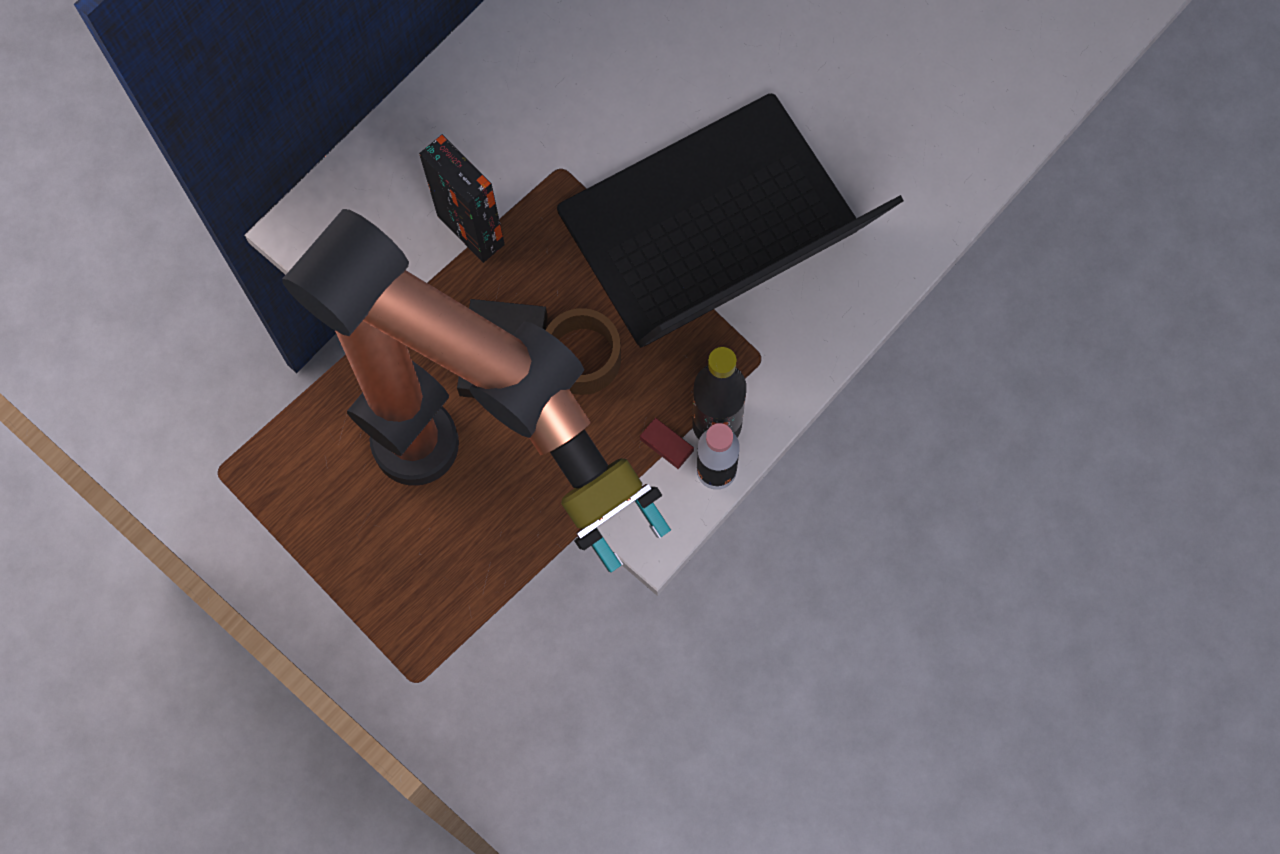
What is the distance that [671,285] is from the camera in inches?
89.93

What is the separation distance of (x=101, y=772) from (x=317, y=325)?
746mm

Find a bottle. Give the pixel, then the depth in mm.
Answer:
(719, 394), 2077 mm

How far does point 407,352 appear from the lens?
1.921m

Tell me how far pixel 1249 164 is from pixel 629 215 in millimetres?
1257

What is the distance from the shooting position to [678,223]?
2310 millimetres

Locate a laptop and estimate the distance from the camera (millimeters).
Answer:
(709, 219), 2311 millimeters

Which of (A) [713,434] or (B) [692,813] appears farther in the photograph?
(B) [692,813]

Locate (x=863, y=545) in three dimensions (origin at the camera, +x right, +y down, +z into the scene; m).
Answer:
(0.343, 0.182, 2.868)

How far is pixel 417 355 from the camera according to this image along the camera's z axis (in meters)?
2.276

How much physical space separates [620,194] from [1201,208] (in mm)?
1171

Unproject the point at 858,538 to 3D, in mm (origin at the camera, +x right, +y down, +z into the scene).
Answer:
(336, 171, 2871)

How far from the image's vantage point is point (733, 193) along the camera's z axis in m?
2.319

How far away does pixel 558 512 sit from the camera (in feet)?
7.266

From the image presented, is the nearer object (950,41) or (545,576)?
(950,41)

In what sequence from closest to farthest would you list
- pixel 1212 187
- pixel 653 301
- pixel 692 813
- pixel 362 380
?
pixel 362 380, pixel 653 301, pixel 692 813, pixel 1212 187

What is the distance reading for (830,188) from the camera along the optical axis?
91.36 inches

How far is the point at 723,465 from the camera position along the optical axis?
6.978 ft

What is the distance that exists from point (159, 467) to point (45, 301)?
0.346 metres
